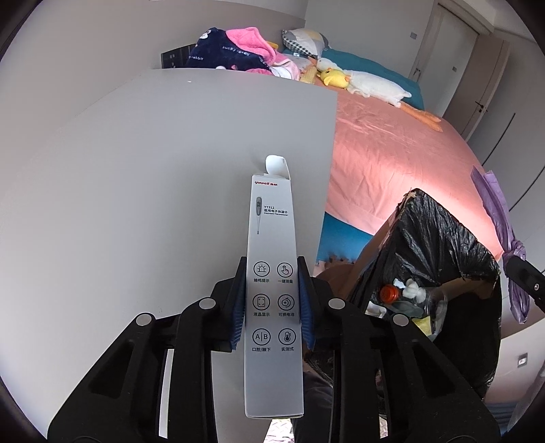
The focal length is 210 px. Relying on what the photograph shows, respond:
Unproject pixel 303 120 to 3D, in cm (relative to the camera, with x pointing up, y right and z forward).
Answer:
(13.2, 3.9, 26.3)

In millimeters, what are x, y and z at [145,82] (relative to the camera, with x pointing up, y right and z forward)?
(299, -285, 330)

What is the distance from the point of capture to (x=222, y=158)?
0.195 m

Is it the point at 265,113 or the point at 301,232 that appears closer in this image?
the point at 301,232

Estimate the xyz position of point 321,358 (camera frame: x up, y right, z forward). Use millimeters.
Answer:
(-154, 51, 188)

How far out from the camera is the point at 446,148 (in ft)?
3.334

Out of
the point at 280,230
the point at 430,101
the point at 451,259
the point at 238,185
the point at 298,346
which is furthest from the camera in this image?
the point at 430,101

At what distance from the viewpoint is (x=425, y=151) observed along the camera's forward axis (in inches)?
35.64

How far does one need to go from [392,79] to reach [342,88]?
58.4cm

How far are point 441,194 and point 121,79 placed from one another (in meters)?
1.246

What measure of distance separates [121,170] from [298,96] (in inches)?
11.53

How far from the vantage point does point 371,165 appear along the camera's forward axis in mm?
782

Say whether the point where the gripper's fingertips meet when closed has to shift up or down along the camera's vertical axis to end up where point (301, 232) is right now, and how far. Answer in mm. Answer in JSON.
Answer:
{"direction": "up", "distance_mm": 23}

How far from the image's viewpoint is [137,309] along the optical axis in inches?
4.14

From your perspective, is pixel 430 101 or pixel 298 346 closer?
pixel 298 346

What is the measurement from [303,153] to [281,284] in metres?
0.156

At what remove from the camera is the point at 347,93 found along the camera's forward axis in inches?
45.96

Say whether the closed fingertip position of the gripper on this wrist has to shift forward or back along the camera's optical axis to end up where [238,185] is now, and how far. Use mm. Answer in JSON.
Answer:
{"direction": "forward", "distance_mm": 47}

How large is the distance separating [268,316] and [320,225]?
92 mm

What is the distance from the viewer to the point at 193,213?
0.506 feet

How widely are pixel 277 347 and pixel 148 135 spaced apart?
253 mm

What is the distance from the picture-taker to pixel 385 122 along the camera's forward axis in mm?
1002

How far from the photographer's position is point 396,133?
950 mm

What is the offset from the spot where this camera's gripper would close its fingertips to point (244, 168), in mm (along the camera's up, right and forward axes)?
(80, -27, 61)

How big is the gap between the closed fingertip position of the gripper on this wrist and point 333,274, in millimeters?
371

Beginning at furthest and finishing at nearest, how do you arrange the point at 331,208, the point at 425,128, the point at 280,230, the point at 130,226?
1. the point at 425,128
2. the point at 331,208
3. the point at 130,226
4. the point at 280,230
